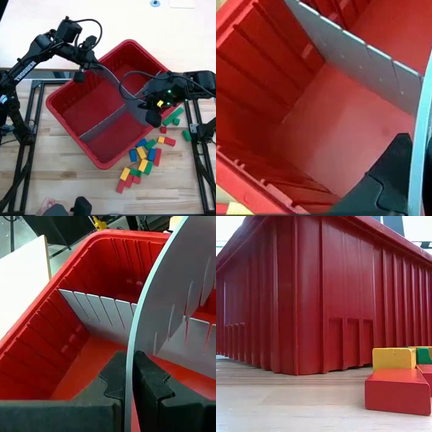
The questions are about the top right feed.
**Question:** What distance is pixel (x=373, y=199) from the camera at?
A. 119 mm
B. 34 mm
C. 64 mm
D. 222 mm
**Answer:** C.

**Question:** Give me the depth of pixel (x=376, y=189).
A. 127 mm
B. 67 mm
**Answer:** B.

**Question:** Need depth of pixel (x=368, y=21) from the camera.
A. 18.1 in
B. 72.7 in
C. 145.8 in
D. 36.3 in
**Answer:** A.

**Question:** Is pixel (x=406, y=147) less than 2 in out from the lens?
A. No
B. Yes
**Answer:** A.

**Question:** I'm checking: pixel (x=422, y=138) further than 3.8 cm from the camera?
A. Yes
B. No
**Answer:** A.

